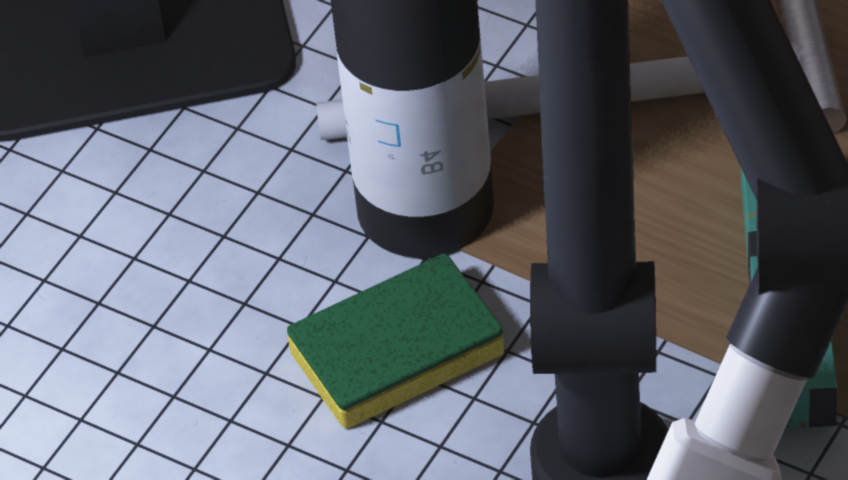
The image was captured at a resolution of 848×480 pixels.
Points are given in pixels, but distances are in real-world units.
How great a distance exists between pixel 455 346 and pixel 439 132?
0.131 meters

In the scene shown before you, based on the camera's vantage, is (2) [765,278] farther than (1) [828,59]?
No

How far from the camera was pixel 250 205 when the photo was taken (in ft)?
7.871

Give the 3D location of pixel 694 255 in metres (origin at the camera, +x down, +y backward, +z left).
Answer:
(0.010, -2.343, -0.170)

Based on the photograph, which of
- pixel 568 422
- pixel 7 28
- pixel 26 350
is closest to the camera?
pixel 568 422

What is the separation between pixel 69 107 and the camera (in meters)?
2.452

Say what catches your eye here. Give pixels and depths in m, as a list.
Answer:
- sponge (395, 340): 2.285 m

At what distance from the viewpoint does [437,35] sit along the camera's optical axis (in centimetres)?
221.1

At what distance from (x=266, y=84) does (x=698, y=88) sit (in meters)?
0.284

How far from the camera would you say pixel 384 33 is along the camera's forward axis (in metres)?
2.204

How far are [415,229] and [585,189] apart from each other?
311mm

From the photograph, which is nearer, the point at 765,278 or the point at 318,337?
the point at 765,278

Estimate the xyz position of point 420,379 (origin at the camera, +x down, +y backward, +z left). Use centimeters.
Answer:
(8.5, -227.7, 0.2)

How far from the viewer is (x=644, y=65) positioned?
2.417 metres

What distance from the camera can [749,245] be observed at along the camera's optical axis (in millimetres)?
2298

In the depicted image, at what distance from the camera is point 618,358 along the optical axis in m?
2.098

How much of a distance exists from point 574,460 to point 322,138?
335 mm

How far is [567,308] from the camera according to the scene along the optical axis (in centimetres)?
209.1
